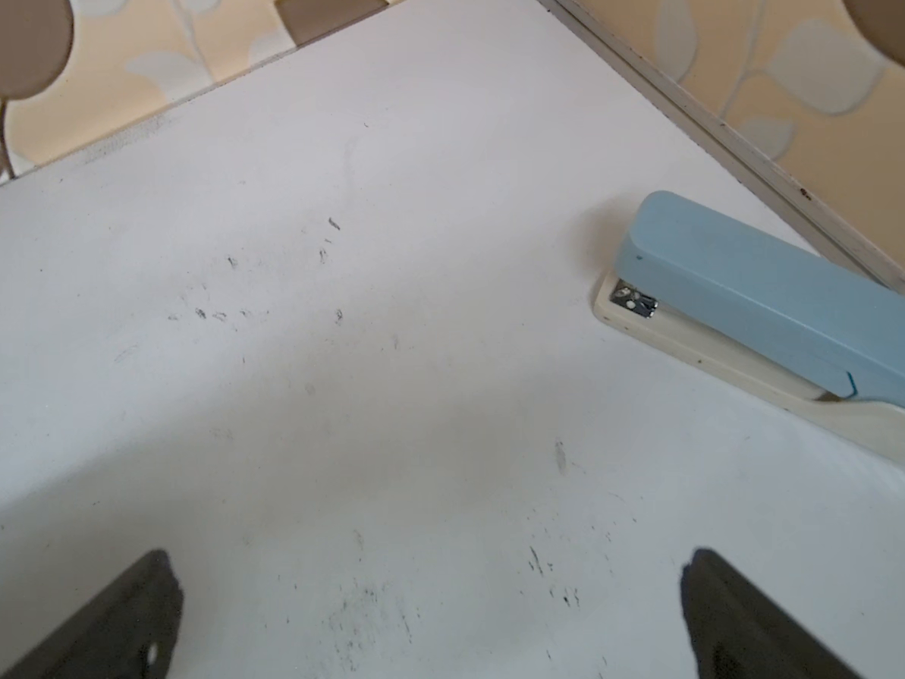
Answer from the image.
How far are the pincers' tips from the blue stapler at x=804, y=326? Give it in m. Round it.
0.18
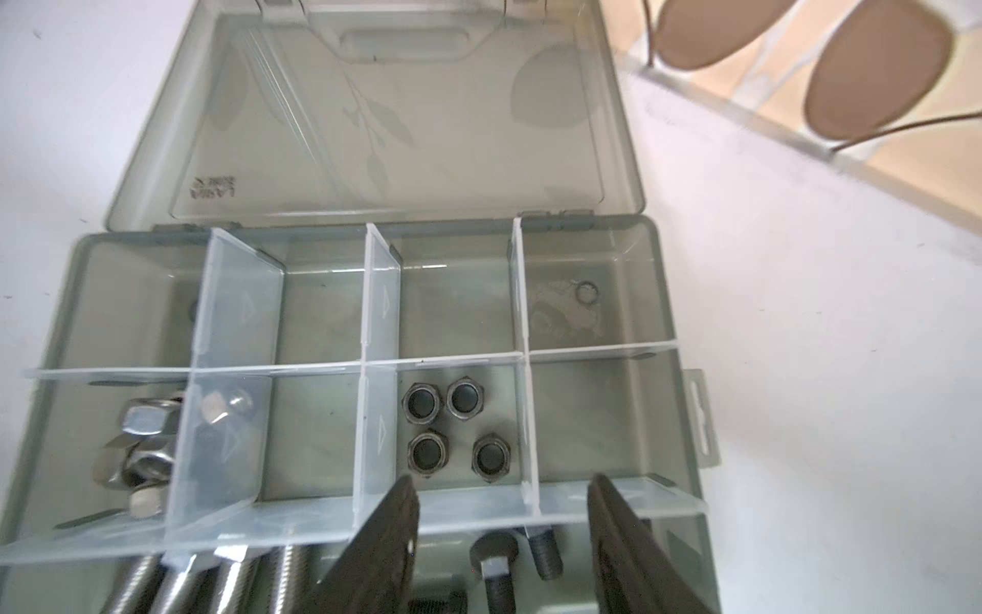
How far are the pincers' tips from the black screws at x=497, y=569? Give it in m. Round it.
0.10
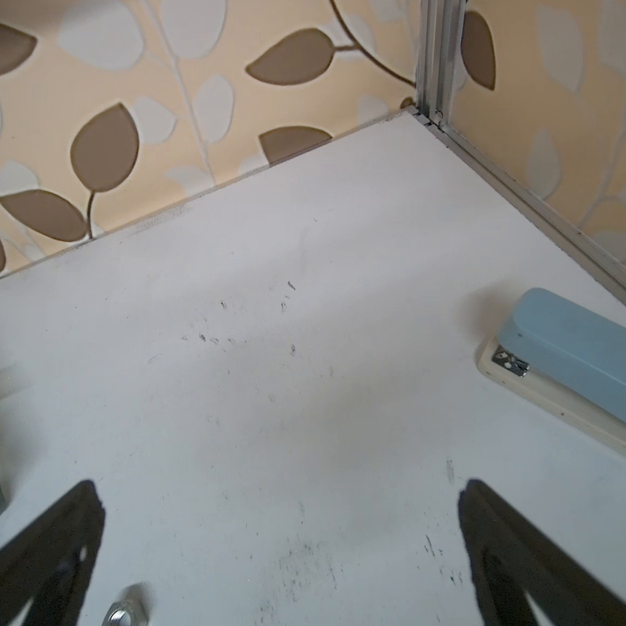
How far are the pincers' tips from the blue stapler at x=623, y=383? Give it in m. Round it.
0.21
